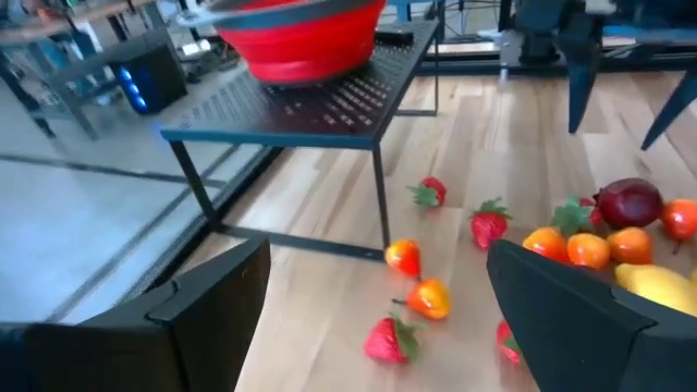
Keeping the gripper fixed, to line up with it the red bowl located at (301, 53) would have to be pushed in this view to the right.
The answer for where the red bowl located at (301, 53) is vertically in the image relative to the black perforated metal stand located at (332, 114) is up.
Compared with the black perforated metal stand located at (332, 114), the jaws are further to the right in the image.
